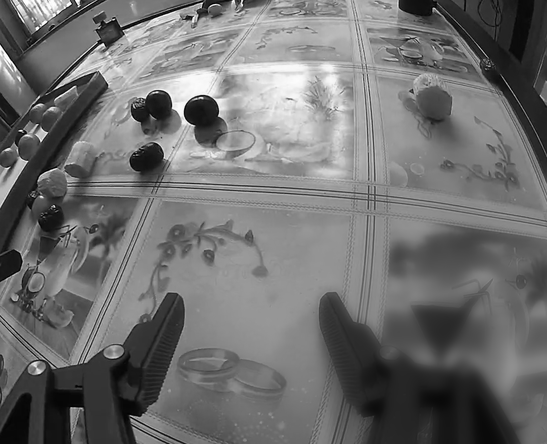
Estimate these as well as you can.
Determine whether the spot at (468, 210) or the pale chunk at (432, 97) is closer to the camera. The nearer one is the spot at (468, 210).
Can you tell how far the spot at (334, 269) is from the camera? Approximately 0.135 m.
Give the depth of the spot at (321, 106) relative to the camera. About 0.200 m from the camera.
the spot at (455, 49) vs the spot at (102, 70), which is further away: The spot at (102, 70), by depth.
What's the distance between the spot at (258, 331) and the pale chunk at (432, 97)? Somewhere around 0.190 m.
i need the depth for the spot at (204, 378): Roughly 0.114 m from the viewpoint.
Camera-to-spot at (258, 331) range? Depth: 0.125 m.
